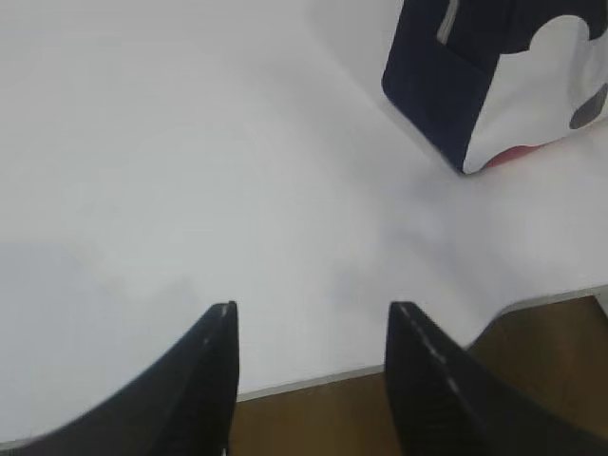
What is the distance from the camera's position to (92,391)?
11.68 inches

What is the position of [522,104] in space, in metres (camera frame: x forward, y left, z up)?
(0.349, -0.162, 0.081)

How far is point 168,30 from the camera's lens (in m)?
0.527

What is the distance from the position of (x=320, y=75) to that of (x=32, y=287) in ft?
1.059

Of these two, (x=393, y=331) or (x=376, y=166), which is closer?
(x=393, y=331)

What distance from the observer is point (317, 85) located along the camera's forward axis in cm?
47.5

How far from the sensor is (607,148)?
42.6 cm

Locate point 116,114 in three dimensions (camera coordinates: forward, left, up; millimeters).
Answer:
(446, 178, 93)

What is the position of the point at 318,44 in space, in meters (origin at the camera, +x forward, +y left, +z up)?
(0.516, -0.016, 0.186)

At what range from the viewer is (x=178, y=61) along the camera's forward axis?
1.625 ft

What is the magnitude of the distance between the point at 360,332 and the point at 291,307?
51 millimetres

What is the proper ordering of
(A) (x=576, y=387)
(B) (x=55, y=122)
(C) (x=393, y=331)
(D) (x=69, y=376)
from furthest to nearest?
(A) (x=576, y=387)
(B) (x=55, y=122)
(D) (x=69, y=376)
(C) (x=393, y=331)

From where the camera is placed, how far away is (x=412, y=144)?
0.427 m

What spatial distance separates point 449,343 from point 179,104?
1.355 feet

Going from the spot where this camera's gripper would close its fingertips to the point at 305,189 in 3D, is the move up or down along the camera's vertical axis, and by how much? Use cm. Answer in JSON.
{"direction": "up", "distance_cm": 5.5}

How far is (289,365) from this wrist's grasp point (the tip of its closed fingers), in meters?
0.200

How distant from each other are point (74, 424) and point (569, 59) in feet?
1.187

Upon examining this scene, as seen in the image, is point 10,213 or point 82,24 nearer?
point 10,213

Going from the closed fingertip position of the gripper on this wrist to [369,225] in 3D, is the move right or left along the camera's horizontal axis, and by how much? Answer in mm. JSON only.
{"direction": "right", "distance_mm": 49}

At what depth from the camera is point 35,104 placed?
453 mm

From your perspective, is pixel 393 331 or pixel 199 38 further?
pixel 199 38

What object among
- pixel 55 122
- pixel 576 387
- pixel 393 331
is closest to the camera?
pixel 393 331

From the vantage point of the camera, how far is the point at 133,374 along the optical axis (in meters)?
0.303

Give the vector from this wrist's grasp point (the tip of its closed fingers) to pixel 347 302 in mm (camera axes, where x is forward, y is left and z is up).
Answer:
(215, -28, -29)

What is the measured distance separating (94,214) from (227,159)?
117mm

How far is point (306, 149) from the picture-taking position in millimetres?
423

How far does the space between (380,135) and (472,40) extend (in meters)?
0.125
